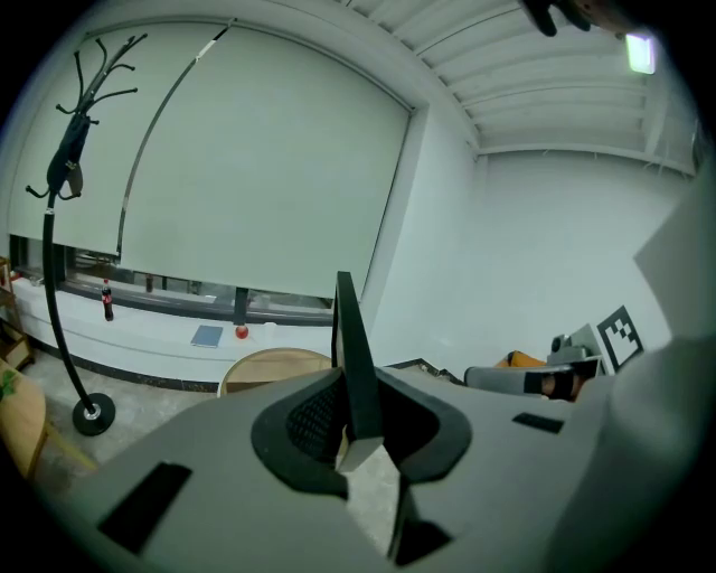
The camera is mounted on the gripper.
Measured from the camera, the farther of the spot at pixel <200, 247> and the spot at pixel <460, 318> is the spot at pixel <460, 318>.
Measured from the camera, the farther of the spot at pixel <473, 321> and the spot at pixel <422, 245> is the spot at pixel <473, 321>.
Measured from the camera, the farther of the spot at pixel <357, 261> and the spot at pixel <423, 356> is the spot at pixel <423, 356>.
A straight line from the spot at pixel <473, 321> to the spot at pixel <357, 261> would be 1.37 m long.
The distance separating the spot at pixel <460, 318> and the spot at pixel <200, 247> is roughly 2.27 m.
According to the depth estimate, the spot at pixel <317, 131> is 0.85 m from the camera.
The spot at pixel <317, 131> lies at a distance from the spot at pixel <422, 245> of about 1.14 m.
